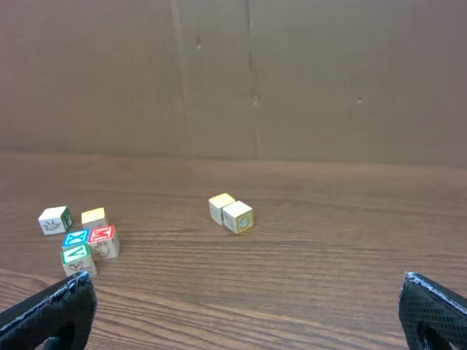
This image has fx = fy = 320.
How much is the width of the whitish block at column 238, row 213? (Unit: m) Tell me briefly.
Around 0.040 m across.
